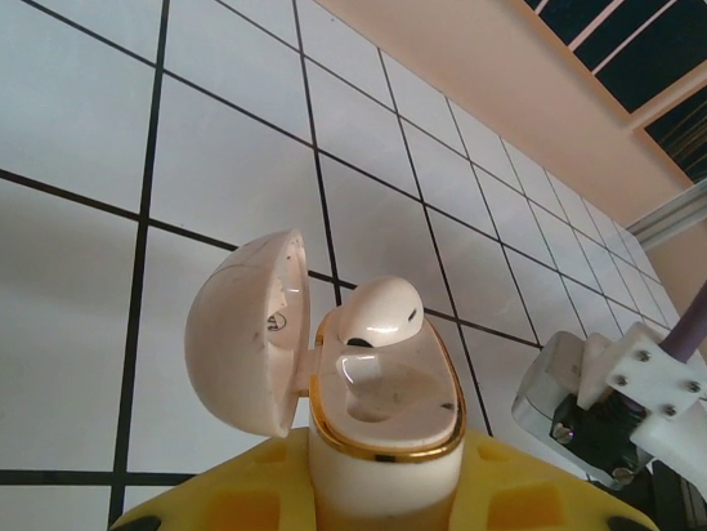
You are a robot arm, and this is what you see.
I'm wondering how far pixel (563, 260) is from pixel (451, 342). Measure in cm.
My estimate is 27.7 cm.

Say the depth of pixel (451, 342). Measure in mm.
Roughly 308 mm.

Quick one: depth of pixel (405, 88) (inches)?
Depth: 19.0 in.

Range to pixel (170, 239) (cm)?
Maybe 21.1 cm.

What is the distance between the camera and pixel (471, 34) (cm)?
That's 54.2 cm.

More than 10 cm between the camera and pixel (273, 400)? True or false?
false

